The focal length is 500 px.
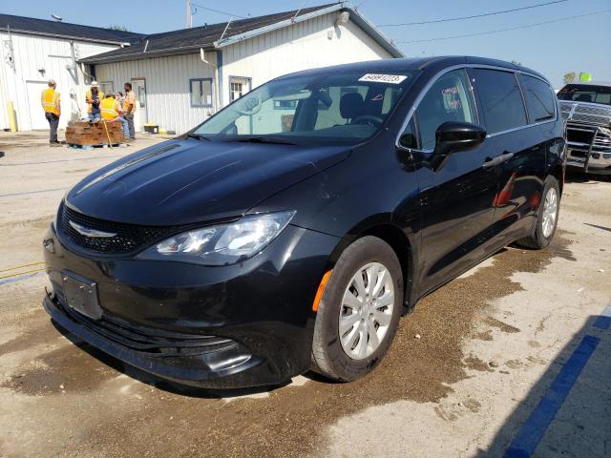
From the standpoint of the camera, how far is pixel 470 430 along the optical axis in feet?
7.75

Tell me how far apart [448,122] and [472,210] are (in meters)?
0.74

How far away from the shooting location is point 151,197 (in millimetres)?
2469

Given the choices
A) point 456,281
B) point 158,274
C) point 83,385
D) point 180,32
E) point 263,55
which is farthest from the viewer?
point 180,32

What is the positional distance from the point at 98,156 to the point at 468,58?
11131 millimetres

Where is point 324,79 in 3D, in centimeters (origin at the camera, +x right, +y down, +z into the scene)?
(14, -112, 371)

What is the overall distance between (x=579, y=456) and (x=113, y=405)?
2221 millimetres

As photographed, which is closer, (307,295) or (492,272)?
(307,295)

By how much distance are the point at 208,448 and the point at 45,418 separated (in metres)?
0.87

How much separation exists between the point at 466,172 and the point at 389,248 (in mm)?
970

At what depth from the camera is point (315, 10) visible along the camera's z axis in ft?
63.2

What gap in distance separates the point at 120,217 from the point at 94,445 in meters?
1.05

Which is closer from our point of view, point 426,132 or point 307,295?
point 307,295

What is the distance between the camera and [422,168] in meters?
2.96

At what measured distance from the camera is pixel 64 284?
2.59m

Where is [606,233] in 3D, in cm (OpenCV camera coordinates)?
(371, 5, 612)

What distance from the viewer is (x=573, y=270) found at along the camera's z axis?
4.68 m

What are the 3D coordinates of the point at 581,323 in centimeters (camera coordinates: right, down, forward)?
(196, 67, 352)

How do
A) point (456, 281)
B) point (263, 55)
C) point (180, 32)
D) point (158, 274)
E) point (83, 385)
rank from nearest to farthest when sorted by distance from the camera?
point (158, 274) → point (83, 385) → point (456, 281) → point (263, 55) → point (180, 32)

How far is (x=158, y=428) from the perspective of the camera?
2369mm

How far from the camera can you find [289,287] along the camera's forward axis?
7.26 ft

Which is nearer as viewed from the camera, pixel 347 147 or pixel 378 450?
pixel 378 450

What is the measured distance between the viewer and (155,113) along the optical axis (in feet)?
66.8
